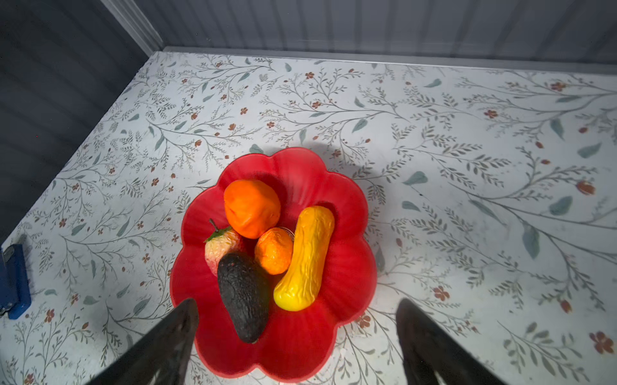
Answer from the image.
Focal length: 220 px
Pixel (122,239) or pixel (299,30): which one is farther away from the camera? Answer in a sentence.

Comparing how far pixel (122,239) and pixel (299,30) are from the camera, the farther is pixel (299,30).

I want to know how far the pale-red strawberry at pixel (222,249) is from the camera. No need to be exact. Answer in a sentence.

From the look of it, the pale-red strawberry at pixel (222,249) is 264 millimetres from the camera.

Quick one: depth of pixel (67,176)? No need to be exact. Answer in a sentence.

Pixel (67,176) is at a depth of 483 millimetres.

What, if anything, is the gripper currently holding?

Nothing; it is empty.

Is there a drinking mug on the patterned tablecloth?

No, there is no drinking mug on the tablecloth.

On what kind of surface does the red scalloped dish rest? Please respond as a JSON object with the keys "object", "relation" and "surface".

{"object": "red scalloped dish", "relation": "on", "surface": "white cloth with a leaf and flower pattern"}

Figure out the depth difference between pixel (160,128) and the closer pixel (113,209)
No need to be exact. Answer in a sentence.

The front-to-back separation from pixel (113,209) back to pixel (160,128) is 62 millimetres.

